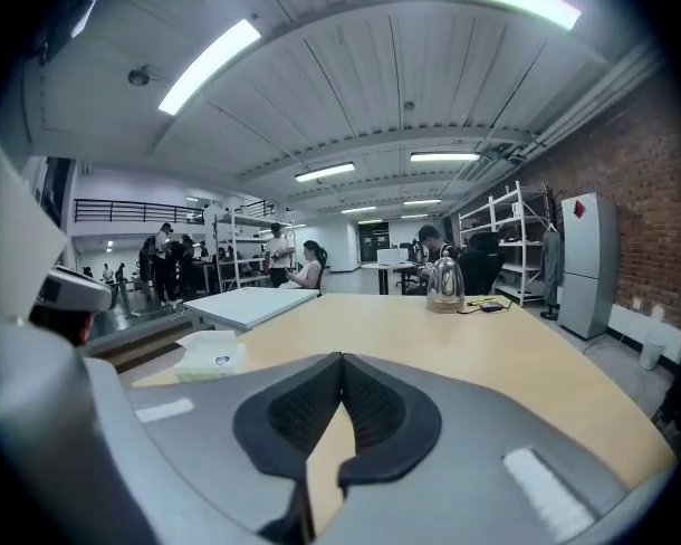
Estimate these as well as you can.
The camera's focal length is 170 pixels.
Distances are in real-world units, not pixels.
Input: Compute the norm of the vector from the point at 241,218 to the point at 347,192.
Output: Straight line: 2.74 m.
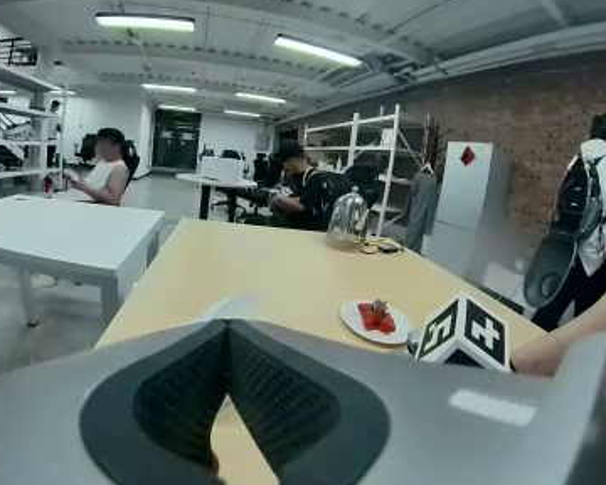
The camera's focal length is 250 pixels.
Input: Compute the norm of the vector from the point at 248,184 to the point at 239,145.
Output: Straight line: 2.83 m.
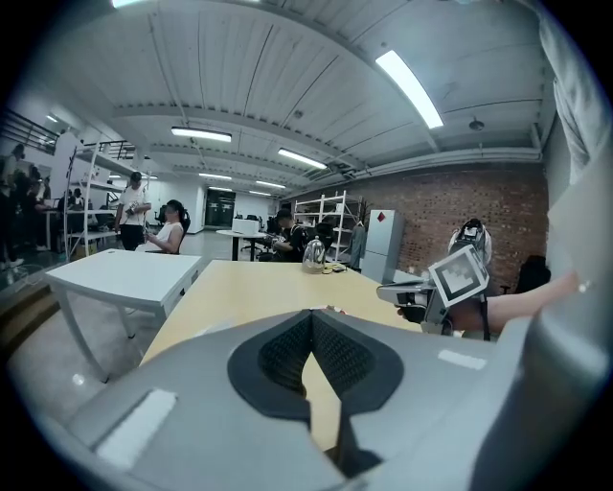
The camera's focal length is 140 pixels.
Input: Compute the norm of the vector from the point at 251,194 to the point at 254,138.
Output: Straight line: 2.41 m.
